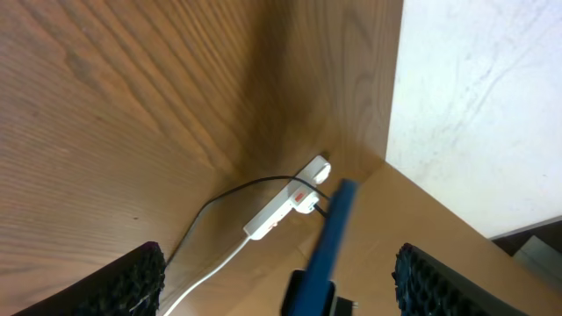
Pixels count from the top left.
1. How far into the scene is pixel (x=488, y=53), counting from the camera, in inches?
14.0 in
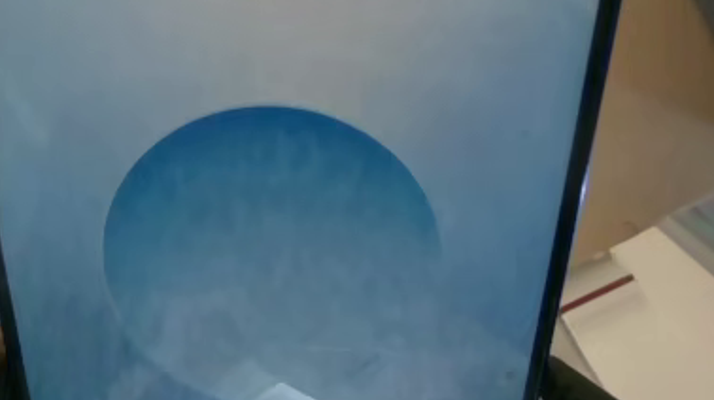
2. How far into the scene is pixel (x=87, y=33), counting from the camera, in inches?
2.6 in
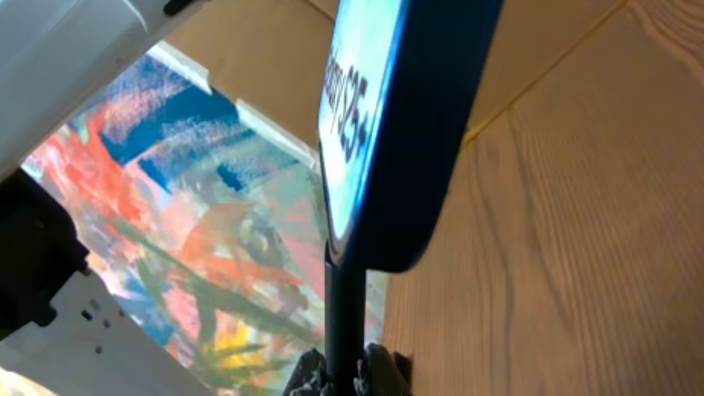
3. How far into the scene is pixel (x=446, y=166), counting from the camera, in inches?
1.8 in
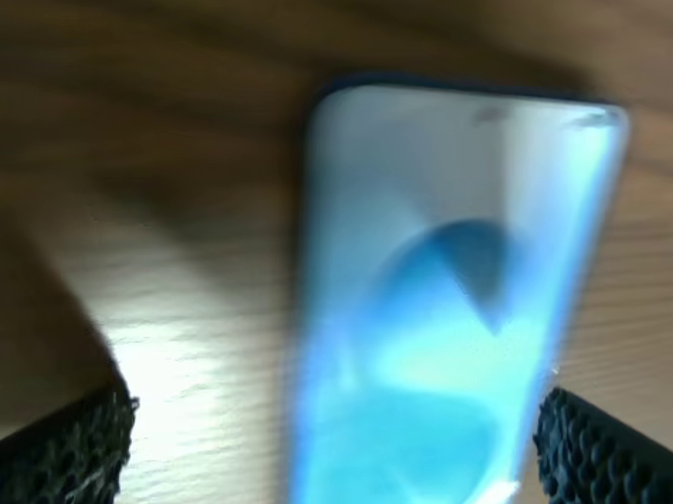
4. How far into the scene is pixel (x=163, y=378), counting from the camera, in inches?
3.8 in
